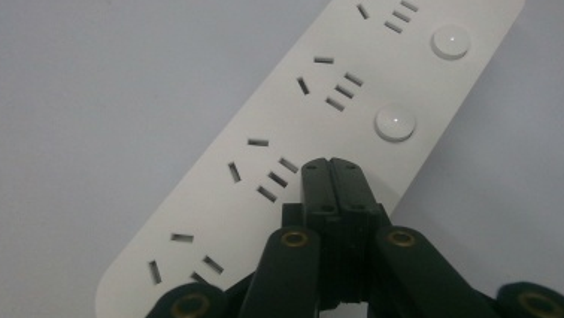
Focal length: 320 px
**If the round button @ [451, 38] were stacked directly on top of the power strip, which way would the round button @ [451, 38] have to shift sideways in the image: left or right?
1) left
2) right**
1

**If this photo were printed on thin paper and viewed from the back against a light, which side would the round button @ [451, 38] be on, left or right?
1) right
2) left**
2

